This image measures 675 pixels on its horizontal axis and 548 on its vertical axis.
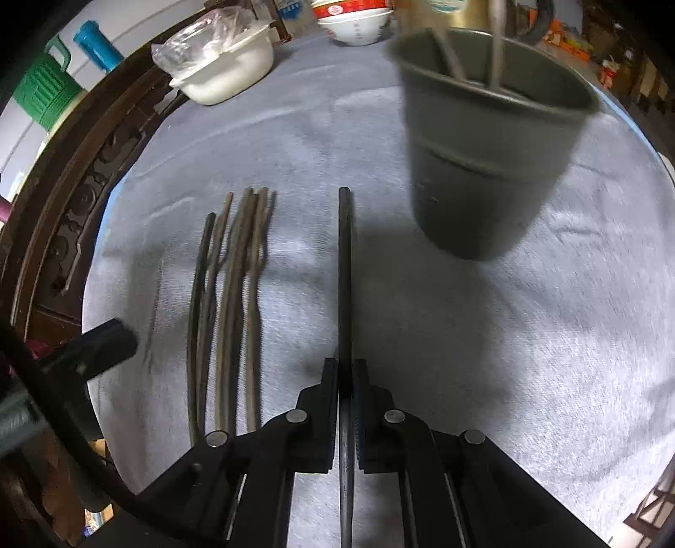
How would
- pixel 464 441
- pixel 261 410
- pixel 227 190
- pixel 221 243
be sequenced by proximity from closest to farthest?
1. pixel 464 441
2. pixel 261 410
3. pixel 221 243
4. pixel 227 190

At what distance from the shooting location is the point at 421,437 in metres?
0.070

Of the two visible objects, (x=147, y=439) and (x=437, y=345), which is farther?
(x=147, y=439)

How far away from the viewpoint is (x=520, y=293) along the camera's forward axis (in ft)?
0.388

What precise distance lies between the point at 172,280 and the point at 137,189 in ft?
0.799

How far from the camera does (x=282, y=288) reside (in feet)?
0.511

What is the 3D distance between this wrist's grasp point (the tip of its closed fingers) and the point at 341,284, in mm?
45

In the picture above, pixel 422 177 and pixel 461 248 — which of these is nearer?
pixel 422 177

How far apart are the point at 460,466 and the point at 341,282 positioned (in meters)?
0.107

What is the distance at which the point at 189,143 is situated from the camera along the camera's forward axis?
27.0 centimetres

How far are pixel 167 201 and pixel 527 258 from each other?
33.8cm

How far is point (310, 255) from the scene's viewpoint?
158 mm

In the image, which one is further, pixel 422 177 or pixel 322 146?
pixel 322 146

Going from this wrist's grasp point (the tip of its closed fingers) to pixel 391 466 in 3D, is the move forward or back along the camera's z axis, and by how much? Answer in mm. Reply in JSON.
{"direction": "back", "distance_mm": 62}

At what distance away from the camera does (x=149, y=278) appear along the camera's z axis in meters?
0.200

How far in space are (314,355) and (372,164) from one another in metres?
0.135

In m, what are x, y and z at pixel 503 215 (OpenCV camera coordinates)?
(0.066, -0.033, 0.087)

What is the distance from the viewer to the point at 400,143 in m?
0.168

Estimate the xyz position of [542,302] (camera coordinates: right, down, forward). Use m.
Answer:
(0.112, 0.003, 0.113)

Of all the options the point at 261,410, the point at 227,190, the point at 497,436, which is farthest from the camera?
the point at 227,190

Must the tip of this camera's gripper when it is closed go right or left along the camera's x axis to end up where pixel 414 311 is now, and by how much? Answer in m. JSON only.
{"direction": "right", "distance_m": 0.037}

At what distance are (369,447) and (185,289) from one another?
18.0 cm

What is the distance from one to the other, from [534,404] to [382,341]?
0.303 feet

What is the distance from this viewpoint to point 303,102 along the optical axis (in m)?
0.222

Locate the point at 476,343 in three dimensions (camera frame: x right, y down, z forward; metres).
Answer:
(0.069, 0.024, 0.118)

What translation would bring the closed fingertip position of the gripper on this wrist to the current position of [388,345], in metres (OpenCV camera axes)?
(0.023, -0.012, 0.001)

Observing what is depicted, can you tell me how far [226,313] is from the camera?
0.513ft
